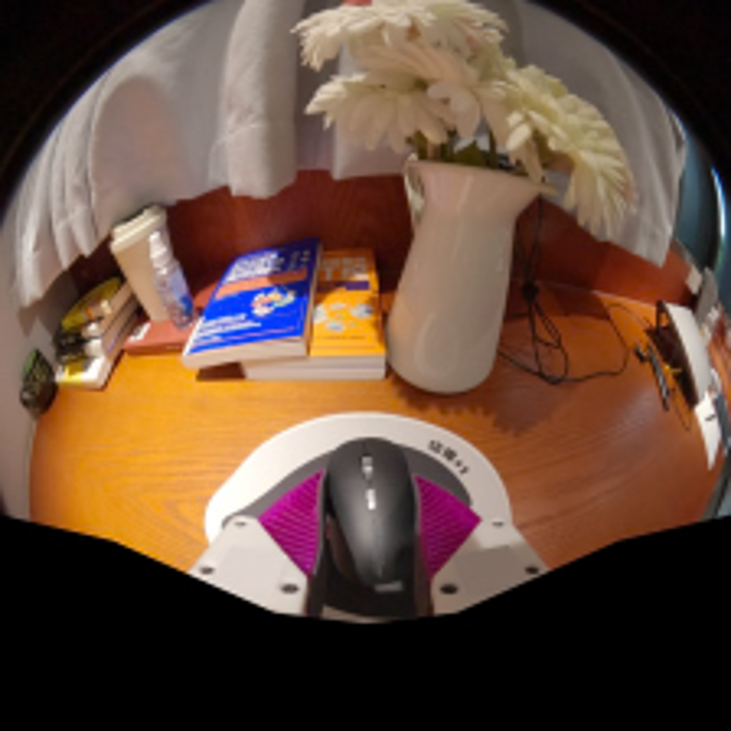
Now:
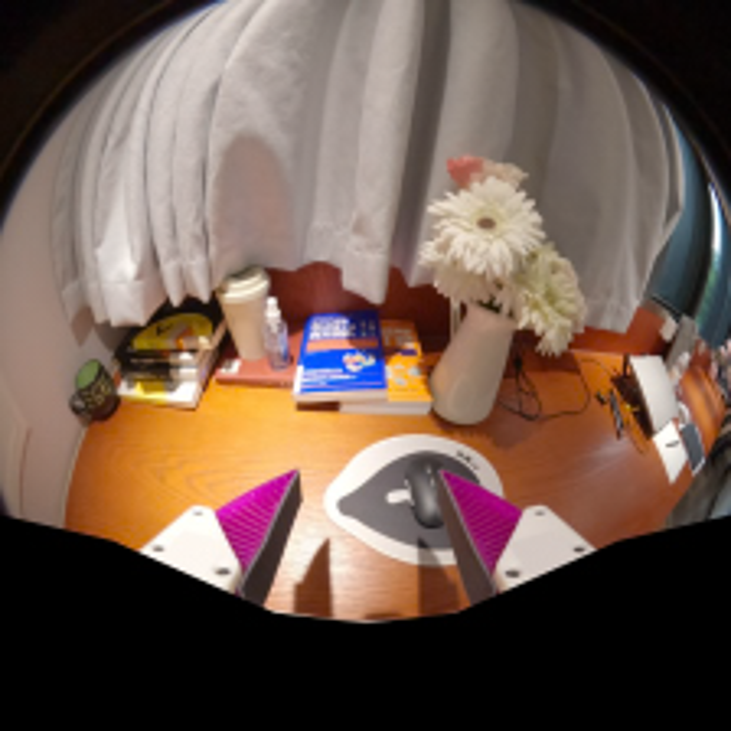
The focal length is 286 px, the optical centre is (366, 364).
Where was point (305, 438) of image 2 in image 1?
[198, 420]
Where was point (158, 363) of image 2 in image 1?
[77, 341]
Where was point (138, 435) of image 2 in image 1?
[63, 423]
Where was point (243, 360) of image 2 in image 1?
[151, 323]
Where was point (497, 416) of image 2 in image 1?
[502, 379]
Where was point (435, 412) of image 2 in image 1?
[396, 375]
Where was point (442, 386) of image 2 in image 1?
[403, 330]
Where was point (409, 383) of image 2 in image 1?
[350, 328]
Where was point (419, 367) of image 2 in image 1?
[370, 304]
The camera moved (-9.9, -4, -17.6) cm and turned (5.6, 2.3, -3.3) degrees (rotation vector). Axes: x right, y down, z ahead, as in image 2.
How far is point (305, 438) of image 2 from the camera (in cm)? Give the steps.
Same point in image 1: (198, 420)
Lens distortion: too large to triangulate
Depth by eye ~ 42.5 cm
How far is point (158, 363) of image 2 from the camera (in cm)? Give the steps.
Same point in image 1: (77, 341)
Lens distortion: too large to triangulate
Depth by eye ~ 42.8 cm
